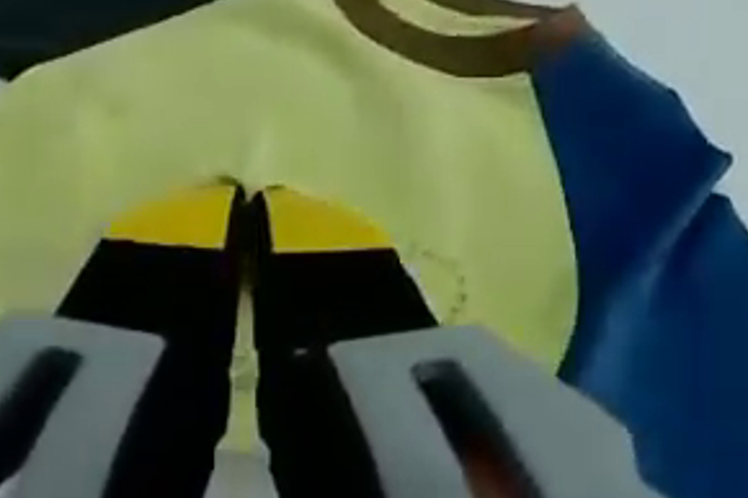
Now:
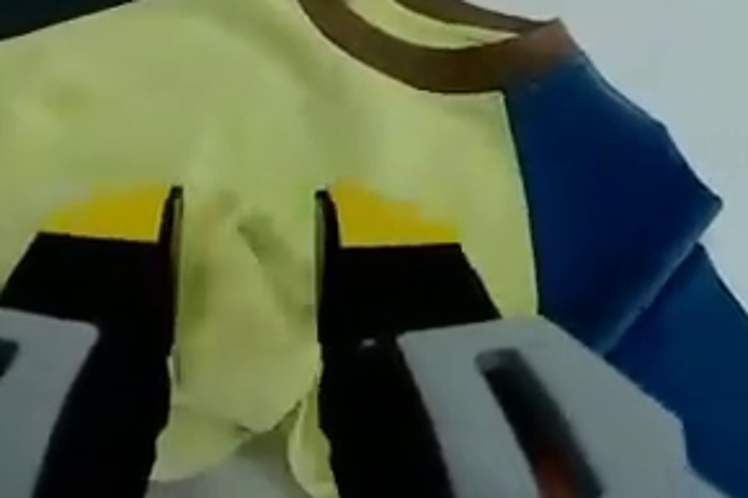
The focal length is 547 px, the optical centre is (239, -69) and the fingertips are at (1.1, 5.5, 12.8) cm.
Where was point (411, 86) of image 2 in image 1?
[446, 73]
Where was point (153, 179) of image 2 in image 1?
[212, 181]
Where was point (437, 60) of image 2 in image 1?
[467, 48]
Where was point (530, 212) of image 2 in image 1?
[561, 178]
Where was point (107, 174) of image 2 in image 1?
[165, 179]
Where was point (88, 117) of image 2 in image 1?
[142, 127]
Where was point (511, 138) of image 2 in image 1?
[540, 113]
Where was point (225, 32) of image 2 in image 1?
[270, 38]
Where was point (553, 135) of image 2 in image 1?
[578, 108]
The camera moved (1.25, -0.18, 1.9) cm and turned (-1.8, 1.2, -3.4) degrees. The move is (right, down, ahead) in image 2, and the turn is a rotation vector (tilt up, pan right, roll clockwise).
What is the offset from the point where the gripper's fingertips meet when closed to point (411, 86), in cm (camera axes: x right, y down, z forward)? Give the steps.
Same point in image 1: (446, 73)
Lens distortion: too large to triangulate
Estimated depth ≈ 19.9 cm
Right of the camera ≈ 6.7 cm
Down from the camera ≈ 6.0 cm
From the fingertips = (right, down, depth) - fingertips = (6.7, 6.0, 19.9) - (1.1, 5.5, 12.8) = (5.6, 0.5, 7.1) cm
Between the fingers? no
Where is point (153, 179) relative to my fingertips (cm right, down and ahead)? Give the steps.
Same point in image 1: (212, 181)
Lens distortion: too large to triangulate
Estimated depth ≈ 19.4 cm
Right of the camera ≈ -3.3 cm
Down from the camera ≈ 9.5 cm
From the fingertips = (right, down, depth) - fingertips = (-3.3, 9.5, 19.4) - (1.1, 5.5, 12.8) = (-4.4, 4.0, 6.6) cm
Between the fingers? no
